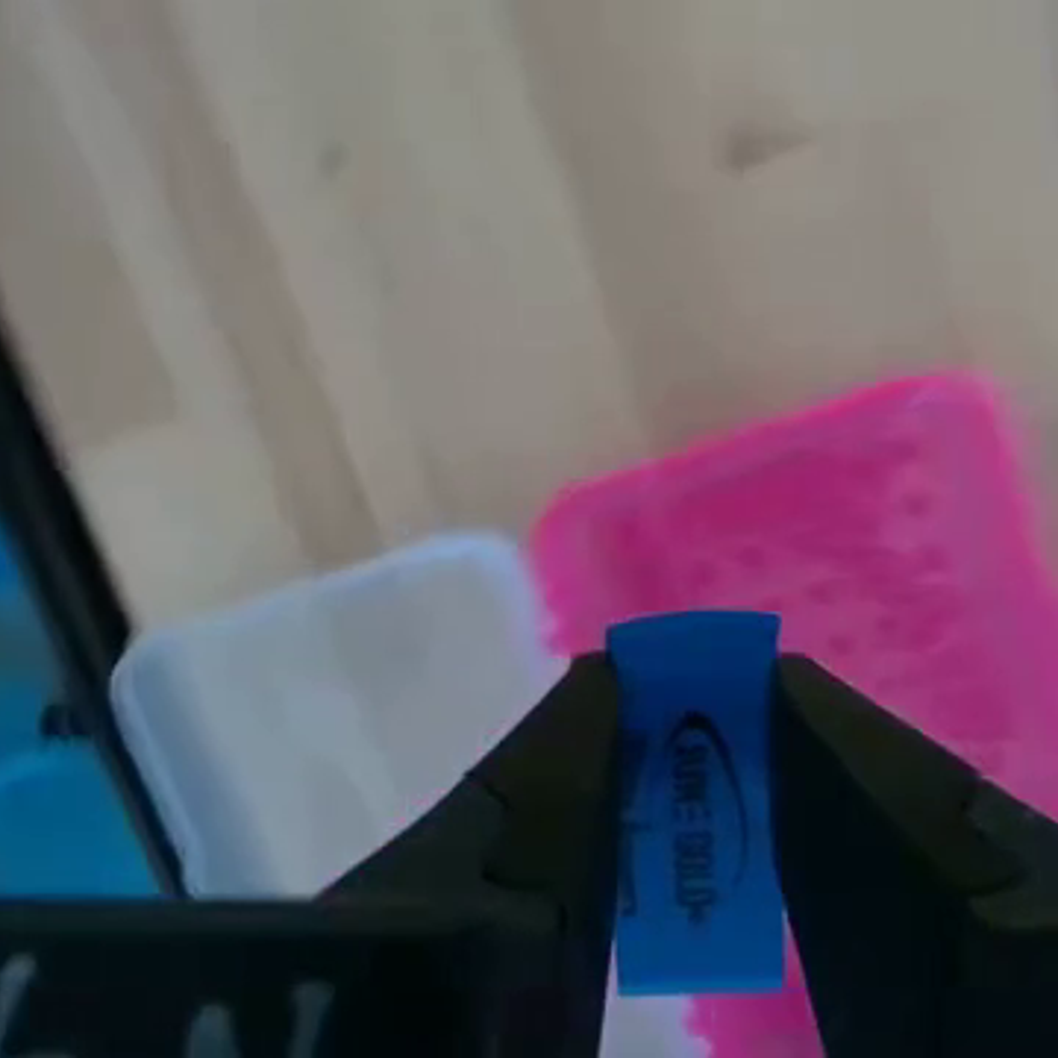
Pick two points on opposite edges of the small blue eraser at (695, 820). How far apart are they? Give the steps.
True size ≈ 4.0 cm
Endpoints: (693, 612), (697, 991)
Apparent size = √((697 - 693)² + (991 - 612)²) = 379 px
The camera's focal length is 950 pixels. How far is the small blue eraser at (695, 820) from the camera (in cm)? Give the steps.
Depth = focal length × true size / apparent size = 950 × 4.0 / 379 = 10.0 cm
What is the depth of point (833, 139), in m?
0.265
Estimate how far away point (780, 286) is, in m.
0.274
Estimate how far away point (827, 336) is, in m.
0.275
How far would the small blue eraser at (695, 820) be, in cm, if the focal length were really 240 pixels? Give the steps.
Depth = focal length × true size / apparent size = 240 × 4.0 / 379 = 2.5 cm
